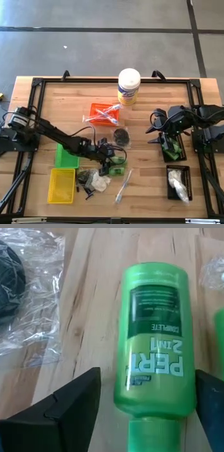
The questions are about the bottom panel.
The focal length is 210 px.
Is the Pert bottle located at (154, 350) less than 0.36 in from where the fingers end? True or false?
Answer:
false
